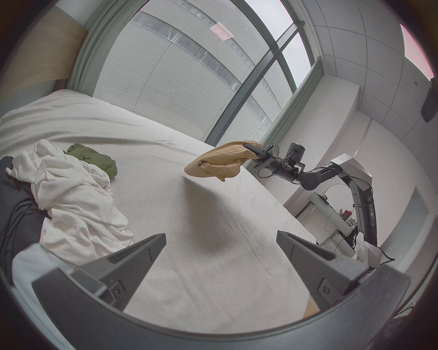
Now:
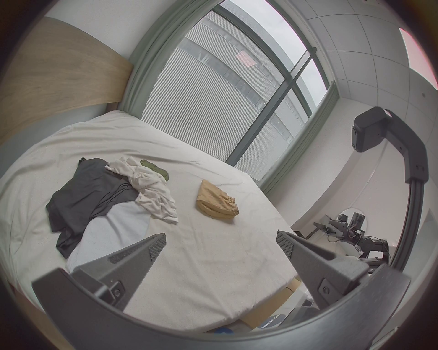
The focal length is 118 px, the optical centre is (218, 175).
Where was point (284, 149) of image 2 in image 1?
[269, 125]
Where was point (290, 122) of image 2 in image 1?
[275, 95]
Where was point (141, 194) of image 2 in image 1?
[46, 223]
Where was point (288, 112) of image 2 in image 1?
[274, 84]
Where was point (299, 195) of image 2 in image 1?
hidden
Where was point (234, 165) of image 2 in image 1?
[215, 146]
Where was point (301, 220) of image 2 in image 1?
[291, 200]
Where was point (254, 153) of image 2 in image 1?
[237, 130]
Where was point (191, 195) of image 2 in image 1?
[163, 195]
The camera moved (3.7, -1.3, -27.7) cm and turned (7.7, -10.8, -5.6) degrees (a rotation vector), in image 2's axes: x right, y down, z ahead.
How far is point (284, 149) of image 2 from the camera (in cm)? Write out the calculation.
Match in image 1: (269, 125)
Lens distortion: too large to triangulate
Depth by eye ≈ 192.2 cm
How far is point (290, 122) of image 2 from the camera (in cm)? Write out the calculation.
Match in image 1: (275, 95)
Lens distortion: too large to triangulate
Depth by eye ≈ 166.2 cm
